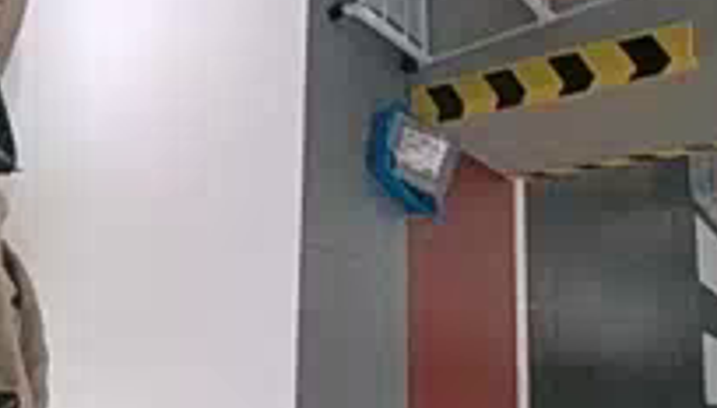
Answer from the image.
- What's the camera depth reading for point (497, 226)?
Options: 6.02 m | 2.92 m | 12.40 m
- 2.92 m
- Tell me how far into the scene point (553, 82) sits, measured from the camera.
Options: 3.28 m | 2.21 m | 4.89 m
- 2.21 m
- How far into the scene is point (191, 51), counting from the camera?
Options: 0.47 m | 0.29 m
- 0.47 m
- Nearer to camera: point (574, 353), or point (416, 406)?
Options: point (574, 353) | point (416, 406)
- point (416, 406)
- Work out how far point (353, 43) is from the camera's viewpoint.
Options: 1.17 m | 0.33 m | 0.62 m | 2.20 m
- 2.20 m
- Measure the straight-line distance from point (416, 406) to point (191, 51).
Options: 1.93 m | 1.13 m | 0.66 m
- 1.93 m
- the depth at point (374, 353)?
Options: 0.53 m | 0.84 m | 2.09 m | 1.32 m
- 2.09 m
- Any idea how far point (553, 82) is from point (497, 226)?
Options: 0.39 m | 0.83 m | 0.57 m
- 0.83 m
